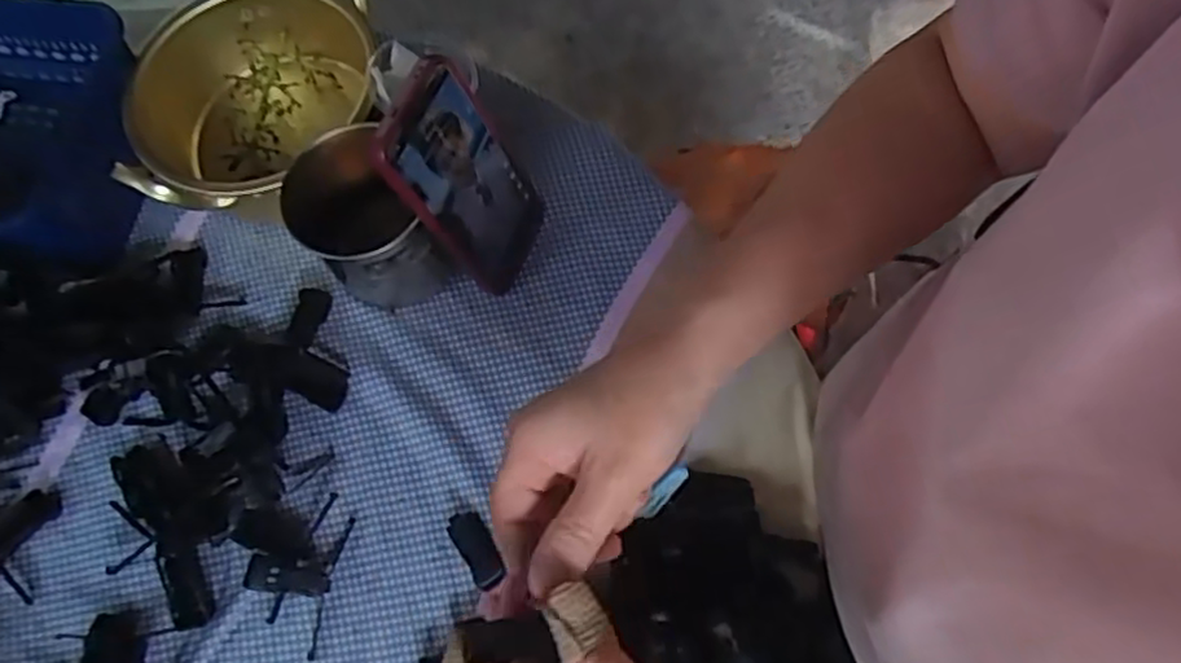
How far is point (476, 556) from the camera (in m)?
0.486
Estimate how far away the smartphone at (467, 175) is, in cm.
49.7
